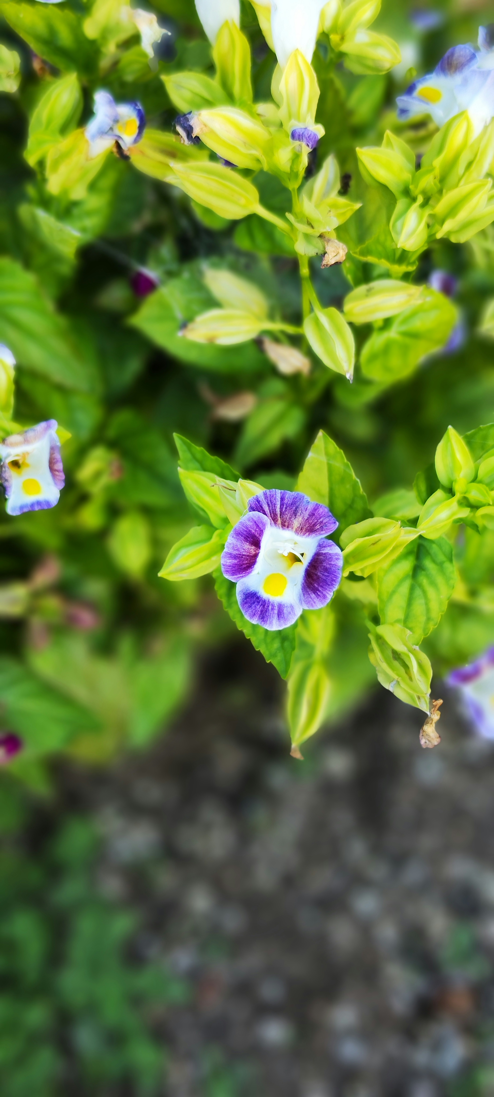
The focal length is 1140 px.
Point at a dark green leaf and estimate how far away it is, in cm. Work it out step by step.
Position in the image: (333, 483)
Endpoints: (313, 445), (354, 523)
Size in the image = √((354 - 313)² + (523 - 445)²) = 88 px
Real size ≈ 1.9 cm
Depth = focal length × real size / size in the image = 1140 × 1.9 / 88 = 24.6 cm
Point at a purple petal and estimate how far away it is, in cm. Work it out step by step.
Position in the image: (294, 512)
Endpoints: (251, 498), (336, 526)
Size in the image = √((336 - 251)² + (526 - 498)²) = 89 px
Real size ≈ 1.8 cm
Depth = focal length × real size / size in the image = 1140 × 1.8 / 89 = 23.1 cm
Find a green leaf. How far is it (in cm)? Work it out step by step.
Position in the image: (183, 311)
Endpoints: (146, 297), (265, 372)
Size in the image = √((265 - 146)² + (372 - 297)²) = 141 px
Real size ≈ 3.7 cm
Depth = focal length × real size / size in the image = 1140 × 3.7 / 141 = 29.9 cm
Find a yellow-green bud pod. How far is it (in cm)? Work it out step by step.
Position in the image: (216, 189)
Endpoints: (173, 170), (256, 206)
Size in the image = √((256 - 173)² + (206 - 170)²) = 90 px
Real size ≈ 1.9 cm
Depth = focal length × real size / size in the image = 1140 × 1.9 / 90 = 24.1 cm
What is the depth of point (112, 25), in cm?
26.3
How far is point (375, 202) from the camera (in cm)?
25.9
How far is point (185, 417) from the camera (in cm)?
34.6
